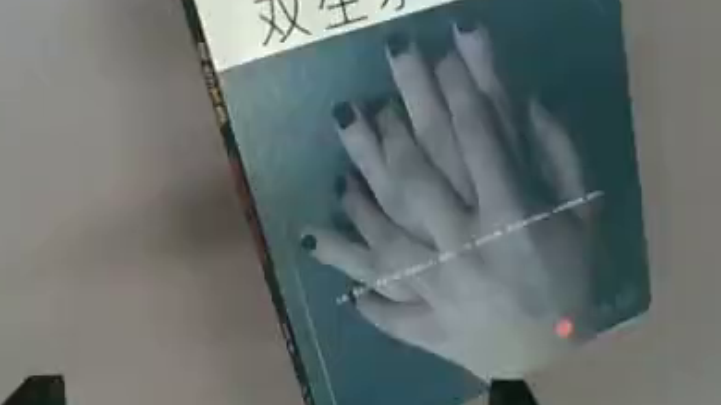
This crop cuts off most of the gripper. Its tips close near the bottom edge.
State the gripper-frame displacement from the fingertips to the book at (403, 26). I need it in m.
To get to the book: 0.037 m right, 0.084 m up and 0.115 m forward.
